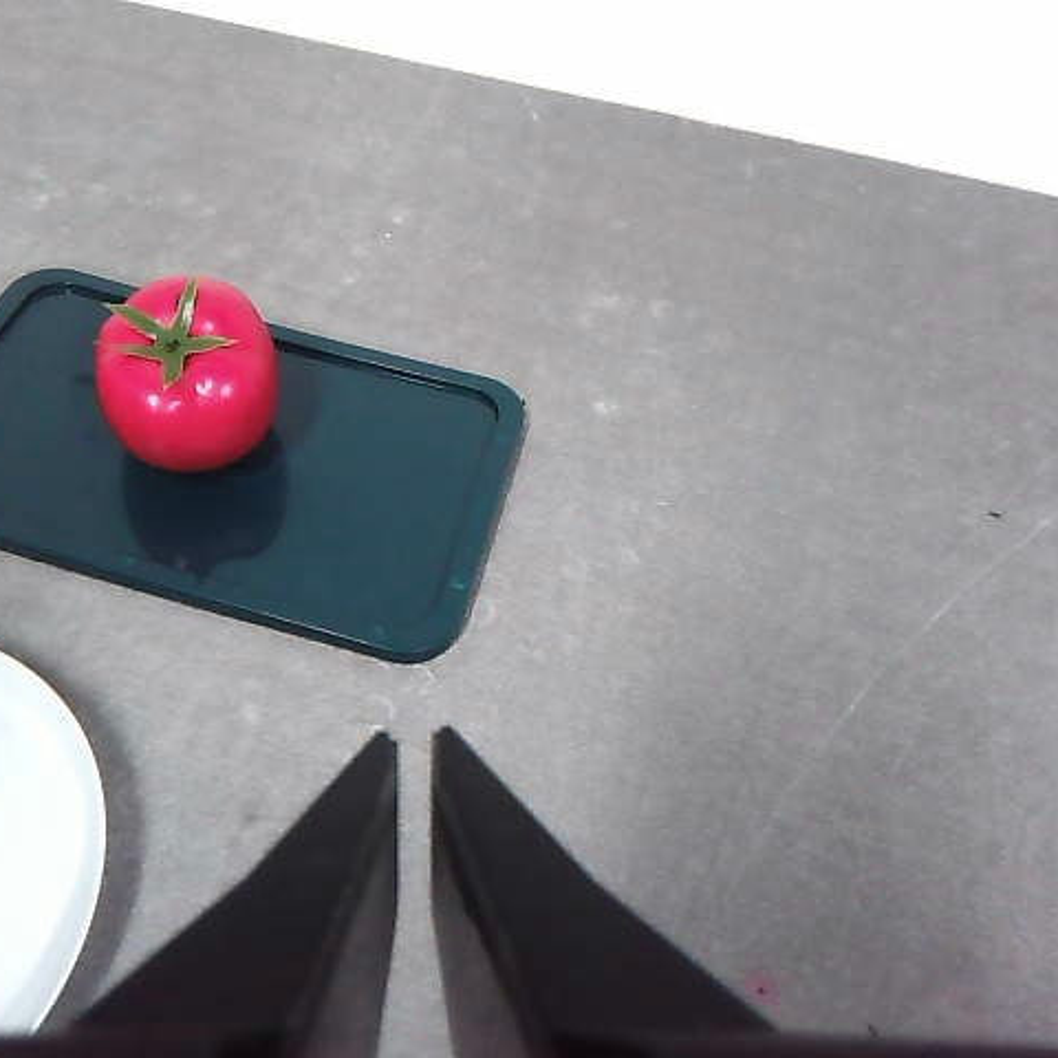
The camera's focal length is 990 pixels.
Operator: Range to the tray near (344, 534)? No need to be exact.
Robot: 43 cm.
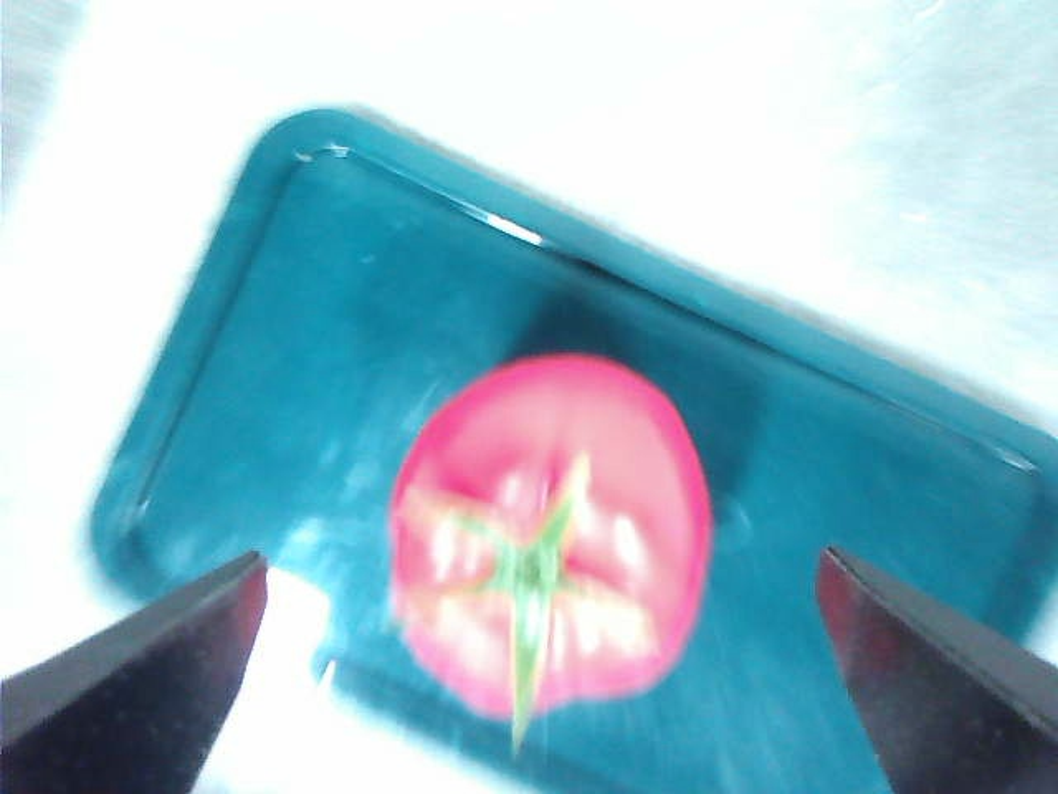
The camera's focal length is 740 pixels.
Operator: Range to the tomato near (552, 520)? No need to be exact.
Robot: 15 cm.
